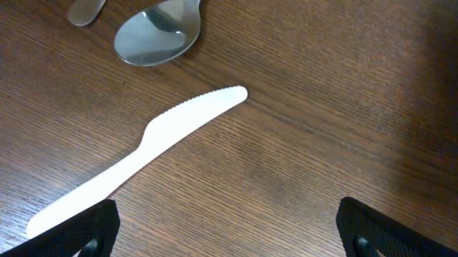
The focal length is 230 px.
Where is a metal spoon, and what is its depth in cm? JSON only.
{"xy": [158, 34], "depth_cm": 16.1}
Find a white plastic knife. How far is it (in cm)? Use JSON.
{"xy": [183, 118], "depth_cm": 16.0}
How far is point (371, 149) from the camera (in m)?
0.160
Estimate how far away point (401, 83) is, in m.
0.162
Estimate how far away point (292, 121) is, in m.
0.161
